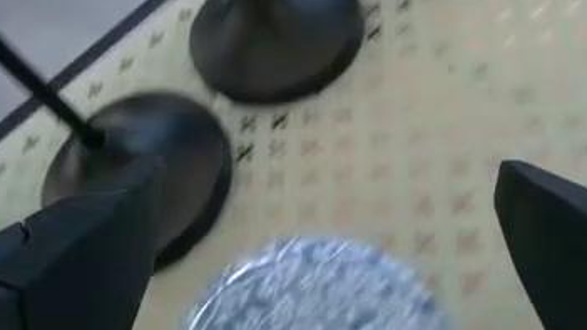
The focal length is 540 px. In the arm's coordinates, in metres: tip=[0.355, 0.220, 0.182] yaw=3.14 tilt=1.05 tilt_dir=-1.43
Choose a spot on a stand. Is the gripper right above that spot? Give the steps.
Stand: pixel (276, 37)
Going straight down, the gripper lands at: (362, 272)
Gap right in the picture ~ -0.019 m
Gap up in the picture ~ 0.076 m
Picture right, in the arm's axes = (cos(yaw), sin(yaw)) = (cos(3.14), sin(3.14)) = (-1.000, 0.002)
Picture up, in the arm's axes = (-sin(yaw), cos(yaw)) = (-0.002, -1.000)
Move = gap right * picture right + gap up * picture up = -0.019 * (-1.000, 0.002) + 0.076 * (-0.002, -1.000) = (0.019, -0.076) m
Target = tip + move = (0.355, 0.220) + (0.019, -0.076) = (0.374, 0.144) m
Distance to move = sqrt(0.019**2 + (-0.076)**2) = 0.078 m
Lined up (within 0.02 m)? 0.078 >= 0.02, so no
